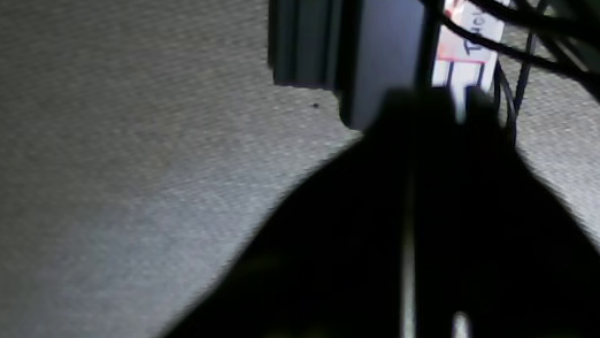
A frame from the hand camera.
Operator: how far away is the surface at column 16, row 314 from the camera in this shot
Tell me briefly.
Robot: I'd estimate 36.2 inches.
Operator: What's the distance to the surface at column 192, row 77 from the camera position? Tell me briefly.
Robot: Approximately 26.6 inches.
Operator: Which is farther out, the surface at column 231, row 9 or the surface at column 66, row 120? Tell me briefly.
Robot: The surface at column 66, row 120 is further away.
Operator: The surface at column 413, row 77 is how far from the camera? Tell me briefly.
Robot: Looks like 23.0 inches.
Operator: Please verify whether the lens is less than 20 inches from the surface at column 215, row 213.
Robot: No
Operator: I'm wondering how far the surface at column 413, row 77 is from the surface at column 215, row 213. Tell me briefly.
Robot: Straight line: 12.5 inches.
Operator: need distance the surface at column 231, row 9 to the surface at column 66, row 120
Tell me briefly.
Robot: That's roughly 8.8 inches.
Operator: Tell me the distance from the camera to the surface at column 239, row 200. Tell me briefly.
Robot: Its depth is about 30.4 inches.
